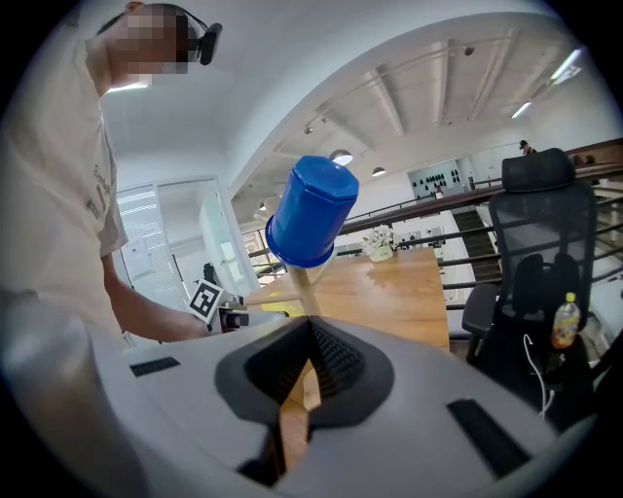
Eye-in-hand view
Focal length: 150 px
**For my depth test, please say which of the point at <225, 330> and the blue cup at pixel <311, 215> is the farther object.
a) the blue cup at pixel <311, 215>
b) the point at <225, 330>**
b

